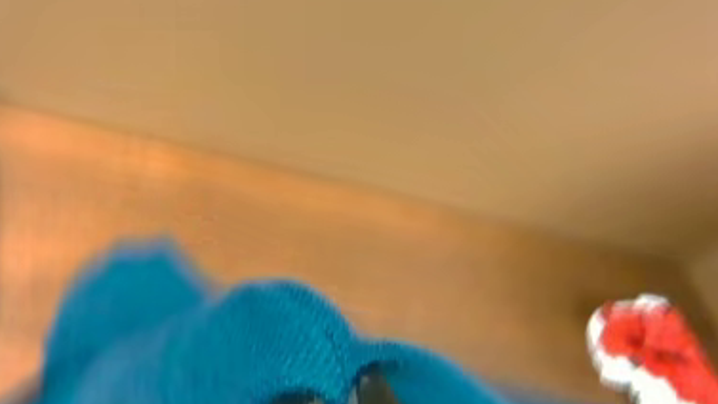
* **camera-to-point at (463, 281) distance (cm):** 79
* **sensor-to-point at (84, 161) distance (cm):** 62
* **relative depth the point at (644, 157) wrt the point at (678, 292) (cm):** -20
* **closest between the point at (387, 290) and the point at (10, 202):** point at (10, 202)
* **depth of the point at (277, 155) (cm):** 73
